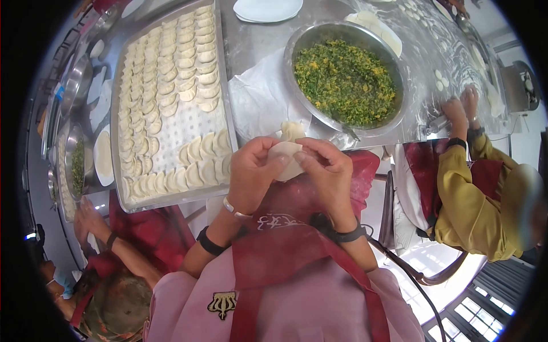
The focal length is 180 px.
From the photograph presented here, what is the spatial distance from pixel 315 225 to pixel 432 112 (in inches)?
20.57

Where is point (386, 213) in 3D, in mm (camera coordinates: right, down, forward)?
(410, 175, 625)

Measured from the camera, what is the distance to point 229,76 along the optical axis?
35.9 cm

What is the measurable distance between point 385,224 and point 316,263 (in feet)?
1.968

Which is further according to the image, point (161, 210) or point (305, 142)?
point (161, 210)

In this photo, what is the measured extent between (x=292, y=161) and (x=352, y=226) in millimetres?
148

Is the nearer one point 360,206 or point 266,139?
point 266,139

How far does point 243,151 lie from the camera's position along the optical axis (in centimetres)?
24.8

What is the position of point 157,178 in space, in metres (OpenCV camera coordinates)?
(-0.313, 0.018, 0.344)

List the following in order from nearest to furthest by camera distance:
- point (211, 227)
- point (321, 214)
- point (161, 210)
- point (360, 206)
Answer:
point (211, 227)
point (321, 214)
point (360, 206)
point (161, 210)

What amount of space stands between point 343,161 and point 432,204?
0.432 m

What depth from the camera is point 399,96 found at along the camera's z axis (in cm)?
32.9

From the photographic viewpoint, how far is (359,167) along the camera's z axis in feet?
1.579

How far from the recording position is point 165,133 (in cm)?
35.9

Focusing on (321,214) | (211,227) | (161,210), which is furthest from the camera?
(161,210)

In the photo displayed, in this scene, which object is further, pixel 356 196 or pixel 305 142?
pixel 356 196

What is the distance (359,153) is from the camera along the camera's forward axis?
0.488 meters

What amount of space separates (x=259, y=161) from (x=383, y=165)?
94.2cm

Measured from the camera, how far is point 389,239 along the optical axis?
60.9 centimetres

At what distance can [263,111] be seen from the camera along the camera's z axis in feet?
1.192

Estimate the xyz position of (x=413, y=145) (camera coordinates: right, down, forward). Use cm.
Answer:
(43.3, -8.7, 48.5)

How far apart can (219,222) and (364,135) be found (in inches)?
11.58

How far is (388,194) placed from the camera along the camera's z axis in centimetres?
61.7
